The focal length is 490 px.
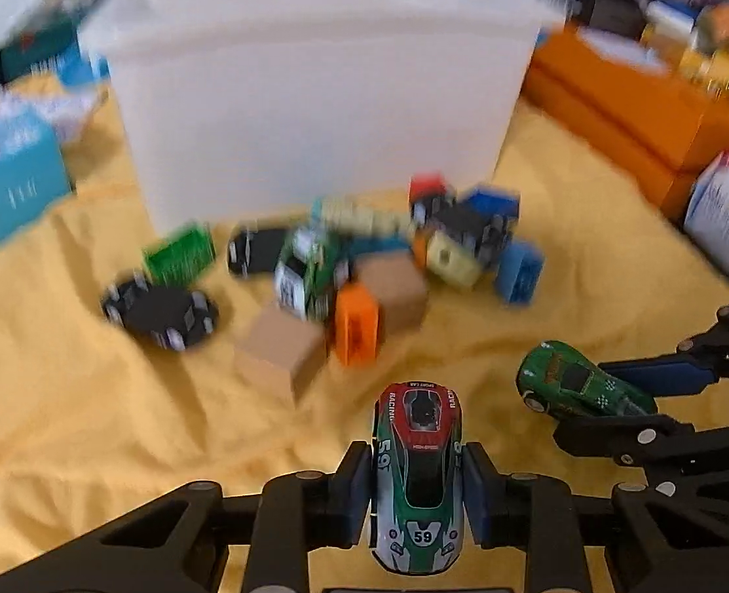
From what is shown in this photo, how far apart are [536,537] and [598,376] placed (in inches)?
5.04

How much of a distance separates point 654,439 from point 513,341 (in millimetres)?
101

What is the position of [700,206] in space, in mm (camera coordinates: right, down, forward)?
(270, -81, 327)

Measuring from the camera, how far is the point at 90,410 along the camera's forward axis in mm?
198

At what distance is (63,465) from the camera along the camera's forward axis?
0.582ft

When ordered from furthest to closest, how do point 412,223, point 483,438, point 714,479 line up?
point 412,223 → point 483,438 → point 714,479

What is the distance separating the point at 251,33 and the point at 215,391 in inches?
6.63

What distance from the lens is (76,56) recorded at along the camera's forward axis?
0.756 feet

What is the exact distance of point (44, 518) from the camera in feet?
0.514

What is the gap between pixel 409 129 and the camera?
0.284 meters

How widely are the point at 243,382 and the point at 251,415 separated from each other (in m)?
0.018

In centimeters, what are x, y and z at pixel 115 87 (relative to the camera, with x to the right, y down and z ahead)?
(-12.6, -10.6, 20.7)

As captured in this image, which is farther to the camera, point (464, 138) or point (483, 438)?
point (464, 138)

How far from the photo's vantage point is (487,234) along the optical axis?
26.5cm

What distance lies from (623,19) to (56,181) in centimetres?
54.0

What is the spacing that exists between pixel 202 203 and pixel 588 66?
34.9cm

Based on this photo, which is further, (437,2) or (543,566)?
(437,2)

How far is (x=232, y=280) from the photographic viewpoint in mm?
262

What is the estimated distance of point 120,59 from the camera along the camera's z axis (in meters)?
0.192

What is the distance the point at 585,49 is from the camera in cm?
37.4

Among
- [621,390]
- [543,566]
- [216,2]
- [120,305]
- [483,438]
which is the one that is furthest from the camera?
[216,2]

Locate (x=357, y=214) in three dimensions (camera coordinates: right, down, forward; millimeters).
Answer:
(-4, -47, 276)

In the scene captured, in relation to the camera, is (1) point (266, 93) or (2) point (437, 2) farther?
(1) point (266, 93)
